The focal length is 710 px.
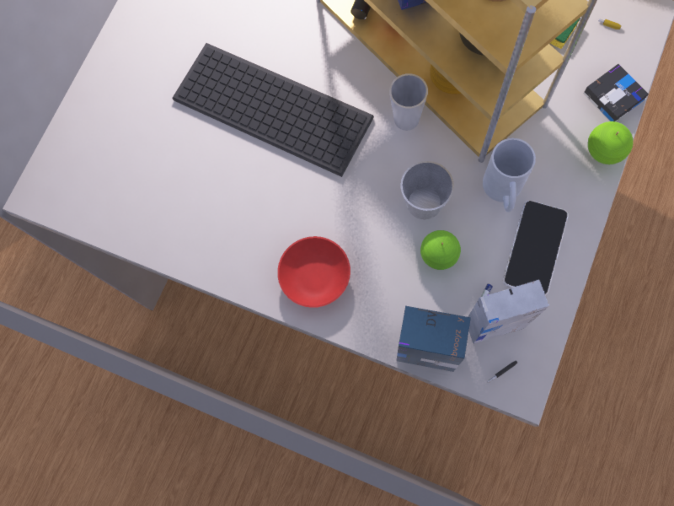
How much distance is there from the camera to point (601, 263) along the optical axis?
7.025 ft

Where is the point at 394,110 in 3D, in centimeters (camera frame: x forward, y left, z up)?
(124.5, -10.0, 24.7)

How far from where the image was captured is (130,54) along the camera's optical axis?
138.7 centimetres

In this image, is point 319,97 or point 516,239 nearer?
point 516,239

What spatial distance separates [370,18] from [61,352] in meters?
1.423

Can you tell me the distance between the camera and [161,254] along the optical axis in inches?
50.08

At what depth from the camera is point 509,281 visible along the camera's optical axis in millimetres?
1212

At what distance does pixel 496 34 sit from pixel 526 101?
31.0cm

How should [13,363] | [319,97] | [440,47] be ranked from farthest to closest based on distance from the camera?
[13,363]
[319,97]
[440,47]

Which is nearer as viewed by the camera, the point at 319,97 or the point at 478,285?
the point at 478,285

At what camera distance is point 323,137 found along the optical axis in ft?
4.250

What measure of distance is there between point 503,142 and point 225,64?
546mm

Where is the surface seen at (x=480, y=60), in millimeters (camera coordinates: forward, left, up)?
(1159, -233, 312)

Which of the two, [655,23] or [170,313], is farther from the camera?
[170,313]

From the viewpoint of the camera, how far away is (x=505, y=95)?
1.044 m

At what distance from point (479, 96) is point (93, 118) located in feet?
2.364

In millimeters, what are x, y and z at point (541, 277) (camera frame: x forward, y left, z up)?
(1210, -346, -41)

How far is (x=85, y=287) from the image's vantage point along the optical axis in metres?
2.222

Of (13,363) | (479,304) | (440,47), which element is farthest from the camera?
(13,363)

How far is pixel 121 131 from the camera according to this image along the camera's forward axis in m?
1.343

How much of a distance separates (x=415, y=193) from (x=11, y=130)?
0.722m

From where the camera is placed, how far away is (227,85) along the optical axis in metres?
1.340

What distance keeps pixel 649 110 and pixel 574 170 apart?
118.8cm
